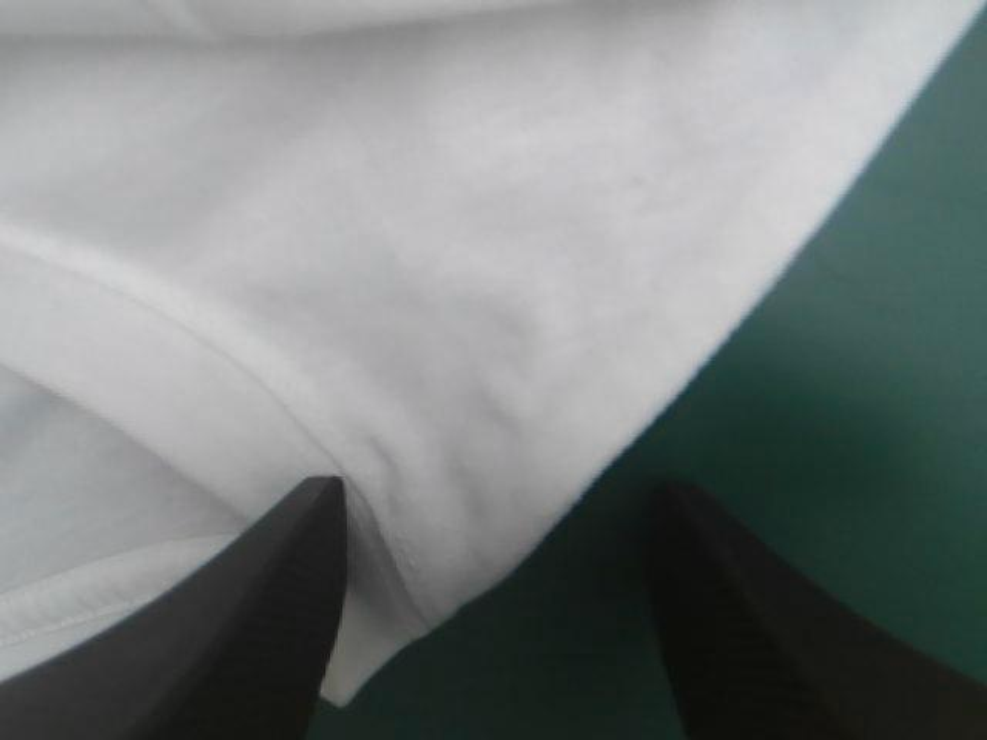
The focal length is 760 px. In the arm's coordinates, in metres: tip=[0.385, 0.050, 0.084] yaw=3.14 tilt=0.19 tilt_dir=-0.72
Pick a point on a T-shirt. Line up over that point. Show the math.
T-shirt: pixel (464, 232)
Spot straight below the gripper: (504, 518)
Offset right in the picture ~ -0.008 m
Offset up in the picture ~ 0.048 m
Picture right, in the arm's axes = (cos(yaw), sin(yaw)) = (cos(3.14), sin(3.14)) = (-1.000, 0.002)
Picture up, in the arm's axes = (-sin(yaw), cos(yaw)) = (-0.002, -1.000)
Move = offset right * picture right + offset up * picture up = -0.008 * (-1.000, 0.002) + 0.048 * (-0.002, -1.000) = (0.008, -0.048) m
Target = tip + move = (0.385, 0.050) + (0.008, -0.048) = (0.393, 0.002) m
Length of the move = sqrt(0.008**2 + (-0.048)**2) = 0.049 m
Already lined up (within 0.02 m)? 0.049 >= 0.02, so no
